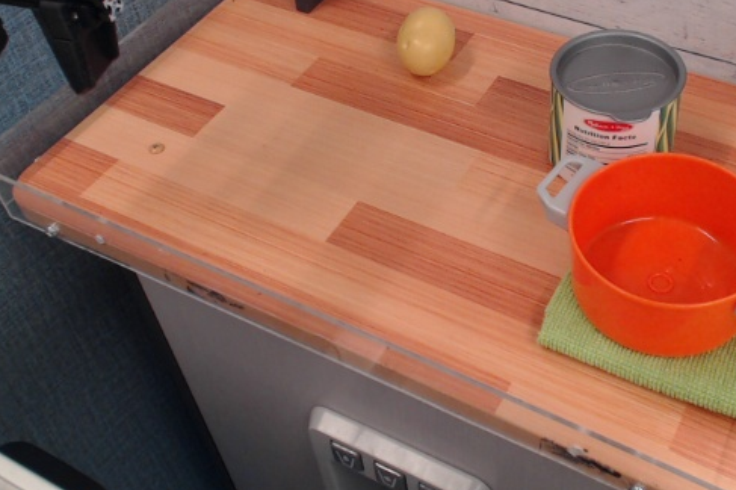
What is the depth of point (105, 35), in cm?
38.7
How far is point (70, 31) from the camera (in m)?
0.354
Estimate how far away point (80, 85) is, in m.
0.380
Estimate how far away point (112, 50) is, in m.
0.393
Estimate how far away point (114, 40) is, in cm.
38.8
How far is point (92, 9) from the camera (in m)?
0.355
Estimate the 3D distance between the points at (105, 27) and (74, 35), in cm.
2.8
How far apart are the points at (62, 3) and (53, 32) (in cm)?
1.7
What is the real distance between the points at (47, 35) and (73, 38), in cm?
1.1
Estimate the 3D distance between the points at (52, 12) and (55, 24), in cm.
0.6
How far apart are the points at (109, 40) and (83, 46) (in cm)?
2.7
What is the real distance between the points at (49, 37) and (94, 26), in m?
0.025
